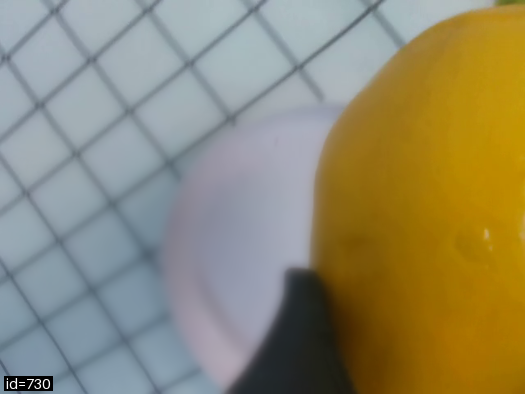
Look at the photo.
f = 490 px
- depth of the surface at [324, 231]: 11.1 cm
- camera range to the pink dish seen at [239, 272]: 28.5 cm
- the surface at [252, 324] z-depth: 28.8 cm
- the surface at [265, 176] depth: 27.0 cm
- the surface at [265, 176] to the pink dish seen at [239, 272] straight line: 5.8 cm
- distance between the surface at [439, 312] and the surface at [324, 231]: 3.0 cm
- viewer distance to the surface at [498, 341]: 8.5 cm
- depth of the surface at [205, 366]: 28.5 cm
